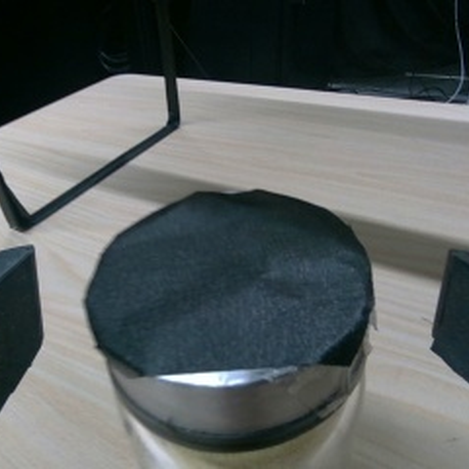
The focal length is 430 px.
> Looking at the black felt-covered lid @ [229, 288], how wide is it, in cm? Answer in JSON.
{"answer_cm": 5.3}
> Give me the depth of the black felt-covered lid @ [229, 288]. Answer in cm. Answer in JSON.
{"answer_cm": 7.6}
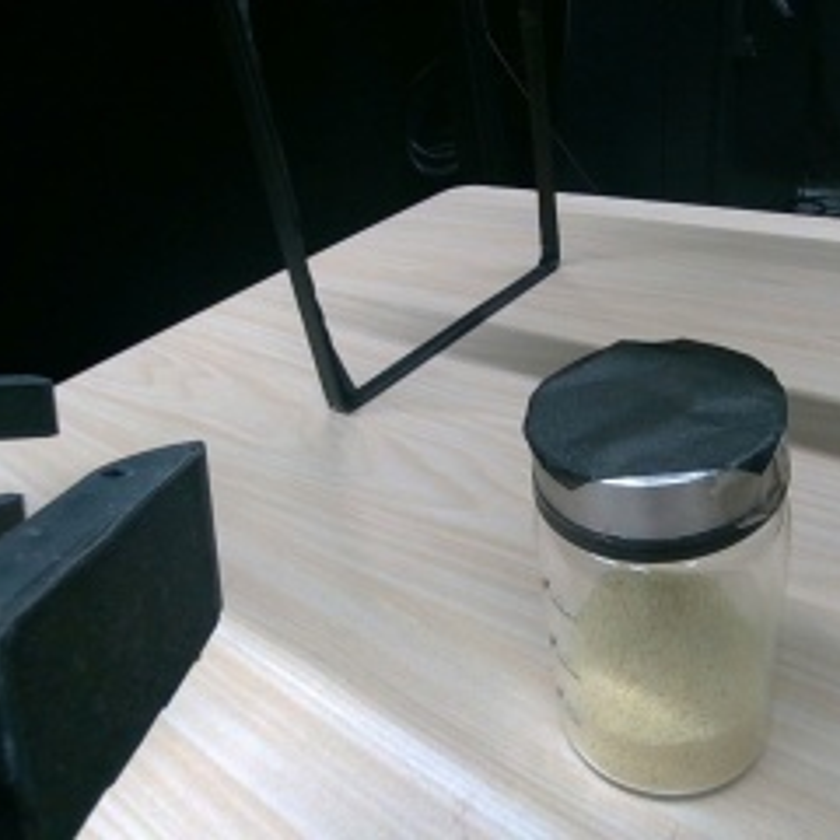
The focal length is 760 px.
> Looking at the black-lidded jar @ [656, 425], how wide is it, in cm? Answer in JSON.
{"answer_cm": 5.2}
> Give me the depth of the black-lidded jar @ [656, 425]. Answer in cm. Answer in JSON.
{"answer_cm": 15.3}
